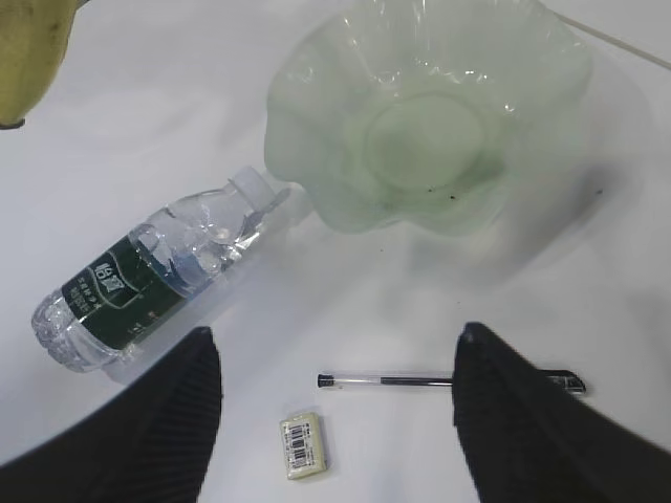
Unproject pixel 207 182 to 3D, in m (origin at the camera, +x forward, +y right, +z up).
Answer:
(0.440, -0.111, 0.042)

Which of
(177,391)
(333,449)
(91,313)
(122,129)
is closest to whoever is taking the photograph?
(177,391)

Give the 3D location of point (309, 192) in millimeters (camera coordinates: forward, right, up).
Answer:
(340, -18, 26)

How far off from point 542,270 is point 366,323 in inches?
4.54

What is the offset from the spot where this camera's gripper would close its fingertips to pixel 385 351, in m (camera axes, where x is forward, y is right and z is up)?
(0.203, 0.031, -0.050)

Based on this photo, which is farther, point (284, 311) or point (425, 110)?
point (425, 110)

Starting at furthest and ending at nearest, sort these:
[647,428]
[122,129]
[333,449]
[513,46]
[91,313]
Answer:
[122,129], [513,46], [91,313], [333,449], [647,428]

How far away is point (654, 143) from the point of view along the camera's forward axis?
13.42 inches

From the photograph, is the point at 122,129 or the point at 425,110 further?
the point at 122,129

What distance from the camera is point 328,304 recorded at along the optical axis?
0.351m

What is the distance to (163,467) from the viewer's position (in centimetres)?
8.4

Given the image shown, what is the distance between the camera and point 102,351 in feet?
1.132

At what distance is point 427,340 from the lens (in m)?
0.320

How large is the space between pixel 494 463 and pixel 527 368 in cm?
1.8

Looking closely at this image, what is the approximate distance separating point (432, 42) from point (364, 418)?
0.284 meters

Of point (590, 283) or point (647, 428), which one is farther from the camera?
point (590, 283)

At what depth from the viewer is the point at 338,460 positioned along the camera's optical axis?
0.301 m

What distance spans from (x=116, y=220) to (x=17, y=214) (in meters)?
0.121

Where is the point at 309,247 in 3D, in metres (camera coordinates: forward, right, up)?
(0.378, -0.020, -0.012)

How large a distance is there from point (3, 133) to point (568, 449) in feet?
2.118

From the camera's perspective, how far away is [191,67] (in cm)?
52.1

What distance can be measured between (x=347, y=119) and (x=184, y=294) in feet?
0.605

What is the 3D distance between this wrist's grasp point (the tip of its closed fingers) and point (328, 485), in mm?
212

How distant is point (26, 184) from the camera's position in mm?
510

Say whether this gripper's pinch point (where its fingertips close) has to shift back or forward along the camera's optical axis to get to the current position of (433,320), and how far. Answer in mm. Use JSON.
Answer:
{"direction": "forward", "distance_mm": 204}

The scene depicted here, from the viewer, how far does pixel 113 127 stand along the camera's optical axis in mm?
512

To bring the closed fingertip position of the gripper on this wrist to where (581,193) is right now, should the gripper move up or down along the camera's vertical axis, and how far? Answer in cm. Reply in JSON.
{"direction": "up", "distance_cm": 5.1}
